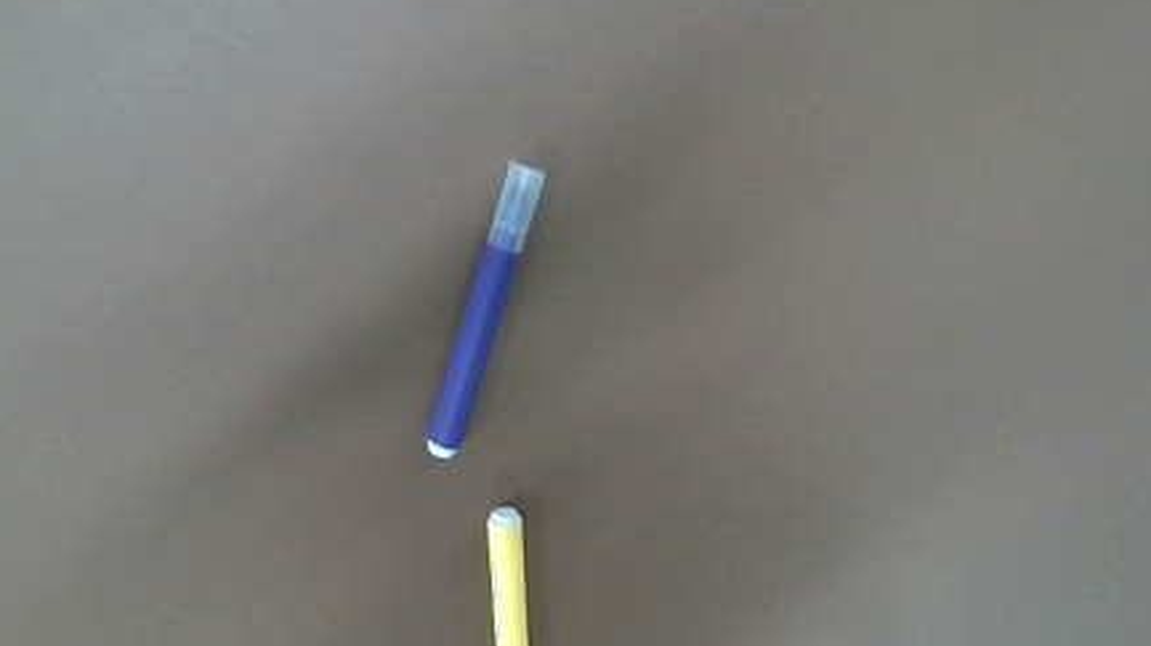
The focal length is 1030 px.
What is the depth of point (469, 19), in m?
0.413
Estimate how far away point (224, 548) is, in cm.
46.3
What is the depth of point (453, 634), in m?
0.494
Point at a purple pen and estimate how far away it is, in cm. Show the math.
Position in the image: (490, 293)
Edge pixels: (439, 454), (528, 165)
Size in pixels = √((528 - 439)² + (454 - 165)²) = 302 px
Real size ≈ 13.1 cm
Distance = focal length · real size / size in pixels = 1030 · 13.1 / 302 = 44.7 cm
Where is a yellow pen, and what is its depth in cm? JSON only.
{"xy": [506, 564], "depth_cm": 47.8}
